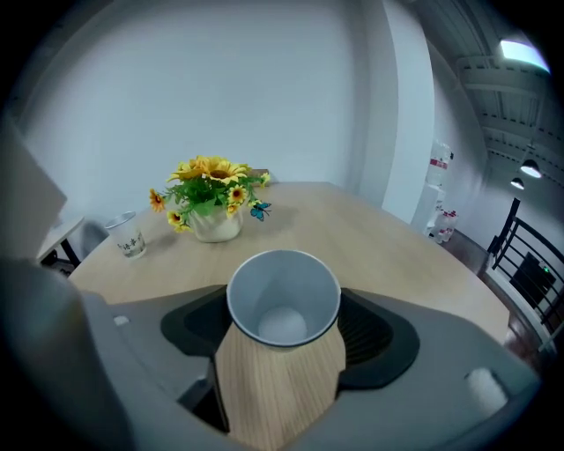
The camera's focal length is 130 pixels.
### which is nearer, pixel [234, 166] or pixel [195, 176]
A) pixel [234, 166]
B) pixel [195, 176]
B

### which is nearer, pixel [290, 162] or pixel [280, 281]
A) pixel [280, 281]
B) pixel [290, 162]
A

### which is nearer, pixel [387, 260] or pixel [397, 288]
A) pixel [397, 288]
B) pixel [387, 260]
A

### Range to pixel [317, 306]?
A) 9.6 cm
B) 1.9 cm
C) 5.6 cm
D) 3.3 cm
A

